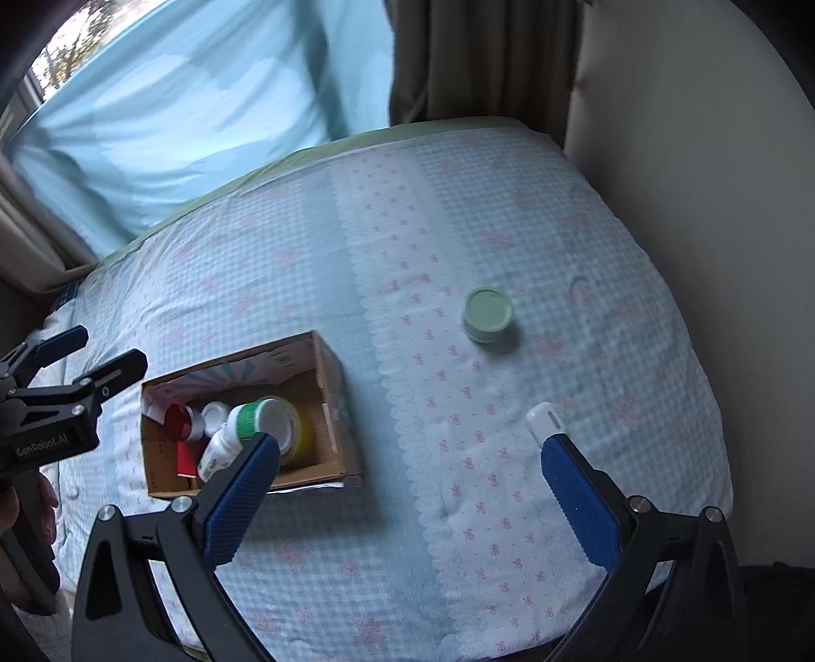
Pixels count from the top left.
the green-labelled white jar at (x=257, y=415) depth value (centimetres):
31.7
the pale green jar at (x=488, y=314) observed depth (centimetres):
39.9
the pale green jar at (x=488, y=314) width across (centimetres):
6.8
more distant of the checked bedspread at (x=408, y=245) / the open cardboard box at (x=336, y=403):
checked bedspread
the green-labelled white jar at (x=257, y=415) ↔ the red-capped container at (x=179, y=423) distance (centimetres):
14.6
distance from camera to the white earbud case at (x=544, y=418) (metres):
0.366
